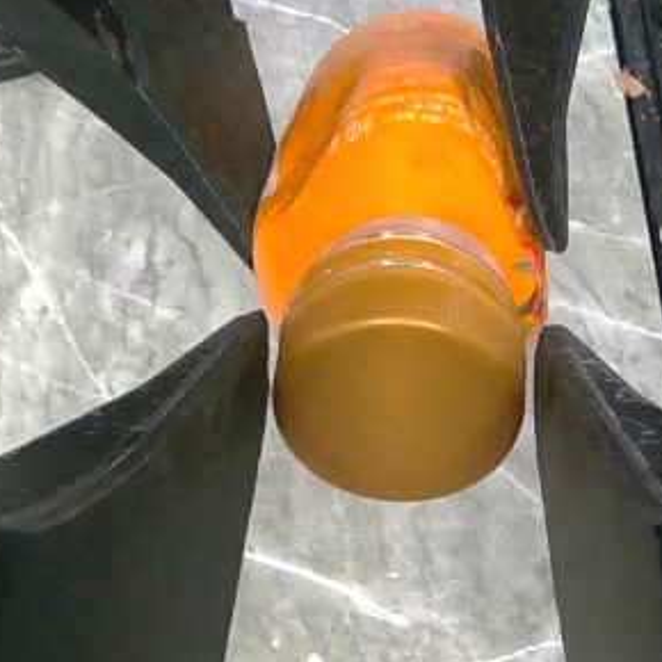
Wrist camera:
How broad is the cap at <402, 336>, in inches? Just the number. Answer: 1.5
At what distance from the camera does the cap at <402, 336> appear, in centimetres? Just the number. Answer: 13.0
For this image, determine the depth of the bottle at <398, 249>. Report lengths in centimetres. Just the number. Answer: 14.2
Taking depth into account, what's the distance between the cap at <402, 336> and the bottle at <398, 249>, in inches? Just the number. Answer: 0.7
